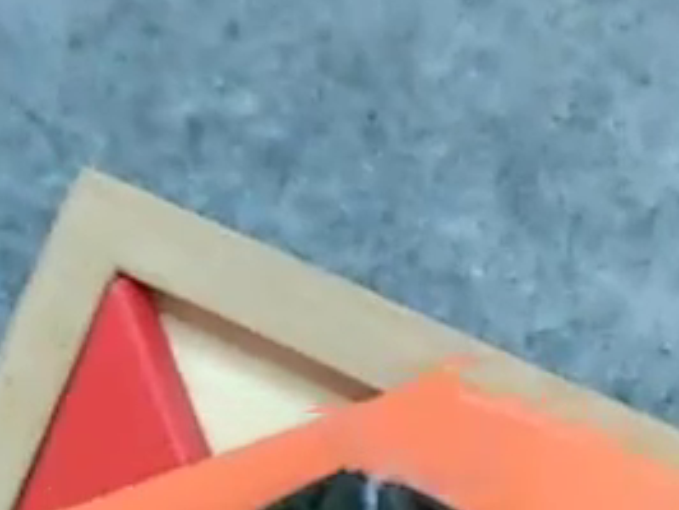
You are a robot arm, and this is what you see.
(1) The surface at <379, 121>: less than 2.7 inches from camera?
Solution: no
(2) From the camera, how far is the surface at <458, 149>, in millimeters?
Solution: Looking through the camera, the surface at <458, 149> is about 141 millimeters away.
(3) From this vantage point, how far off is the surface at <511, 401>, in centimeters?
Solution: From the lens, the surface at <511, 401> is about 12.6 centimeters away.
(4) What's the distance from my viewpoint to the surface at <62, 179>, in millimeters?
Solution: The camera is separated from the surface at <62, 179> by 150 millimeters.
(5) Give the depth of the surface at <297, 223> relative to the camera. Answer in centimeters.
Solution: From the viewpoint of this photo, the surface at <297, 223> is 14.4 centimeters away.
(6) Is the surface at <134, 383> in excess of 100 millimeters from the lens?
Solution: yes
